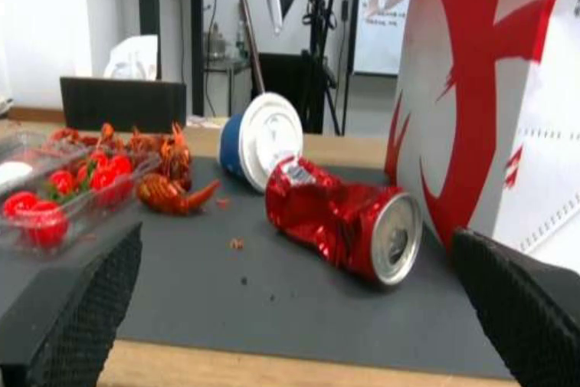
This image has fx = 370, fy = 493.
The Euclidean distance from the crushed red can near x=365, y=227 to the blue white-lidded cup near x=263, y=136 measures 21.7 cm.
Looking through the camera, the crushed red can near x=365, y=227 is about 27.2 cm away.
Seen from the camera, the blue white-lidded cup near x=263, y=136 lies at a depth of 45.8 cm.
